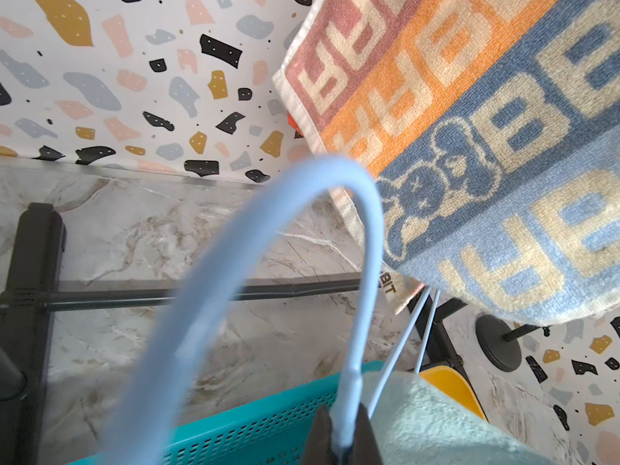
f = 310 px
How far is the surface at x=7, y=33 from me, looking through this camera?
(A) 342 millimetres (B) 85 millimetres (C) 43 millimetres (D) 171 millimetres
(A)
Where along the depth axis is the surface at x=112, y=193, counting from the camera?
(A) 480 millimetres (B) 2304 millimetres (C) 1051 millimetres
(A)
Not the pixel distance, the real one: how far is the surface at x=7, y=33 from the surface at x=31, y=339?
(A) 568 millimetres (B) 139 millimetres (C) 1148 millimetres (D) 281 millimetres
(D)
For the surface at x=31, y=339 and the surface at x=257, y=171, which is farther from the camera?
(A) the surface at x=257, y=171 (B) the surface at x=31, y=339
(A)
how far away is the surface at x=366, y=97 from the camera in this shot
(A) 1096 millimetres (B) 260 millimetres (C) 2248 millimetres (D) 534 millimetres
(B)
Find the distance between the surface at x=214, y=26 and the surface at x=112, y=193.
(A) 666 millimetres (B) 261 millimetres (C) 163 millimetres (D) 417 millimetres
(B)
